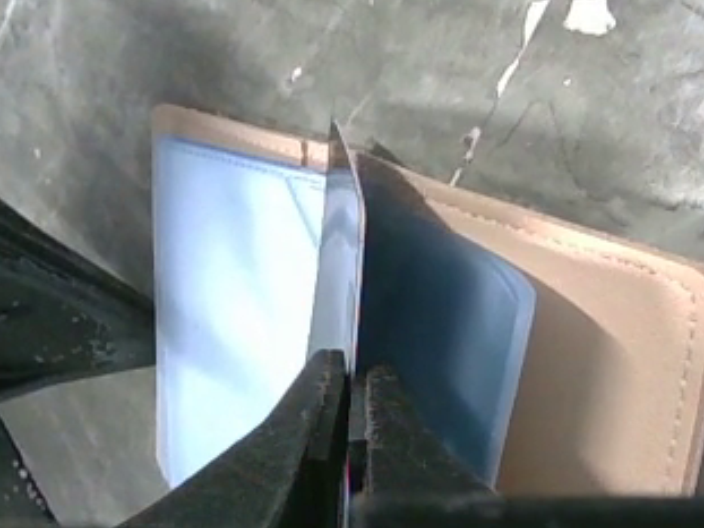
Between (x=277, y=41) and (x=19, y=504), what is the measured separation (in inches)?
9.25

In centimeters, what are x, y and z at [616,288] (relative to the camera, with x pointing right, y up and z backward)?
(4.0, -0.4, -13.4)

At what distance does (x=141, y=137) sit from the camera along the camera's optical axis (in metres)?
0.245

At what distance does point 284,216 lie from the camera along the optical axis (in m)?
0.192

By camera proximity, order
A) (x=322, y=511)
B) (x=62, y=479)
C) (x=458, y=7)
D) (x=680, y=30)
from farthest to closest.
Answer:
1. (x=62, y=479)
2. (x=458, y=7)
3. (x=680, y=30)
4. (x=322, y=511)

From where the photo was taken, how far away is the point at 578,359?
0.464ft

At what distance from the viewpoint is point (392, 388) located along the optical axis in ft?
0.407

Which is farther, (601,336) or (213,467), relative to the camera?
(601,336)

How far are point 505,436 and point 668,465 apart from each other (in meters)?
0.032

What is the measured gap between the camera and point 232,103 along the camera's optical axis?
21.3 centimetres

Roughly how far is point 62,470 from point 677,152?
0.255m

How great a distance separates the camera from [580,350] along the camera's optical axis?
141 mm

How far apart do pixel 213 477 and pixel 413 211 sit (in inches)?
3.28

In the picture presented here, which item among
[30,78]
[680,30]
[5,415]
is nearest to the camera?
[680,30]

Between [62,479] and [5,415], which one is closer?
[62,479]

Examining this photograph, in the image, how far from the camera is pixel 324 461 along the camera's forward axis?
3.86 inches

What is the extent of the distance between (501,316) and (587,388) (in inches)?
0.70

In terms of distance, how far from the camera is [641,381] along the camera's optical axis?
0.133 m

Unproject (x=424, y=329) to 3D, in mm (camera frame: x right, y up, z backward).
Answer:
(13, -12, -160)

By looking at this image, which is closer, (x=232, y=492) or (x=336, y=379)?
(x=232, y=492)

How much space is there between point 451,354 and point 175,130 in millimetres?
104

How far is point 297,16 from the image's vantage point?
191mm

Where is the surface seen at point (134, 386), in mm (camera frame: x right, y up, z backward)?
(-64, -36, -268)
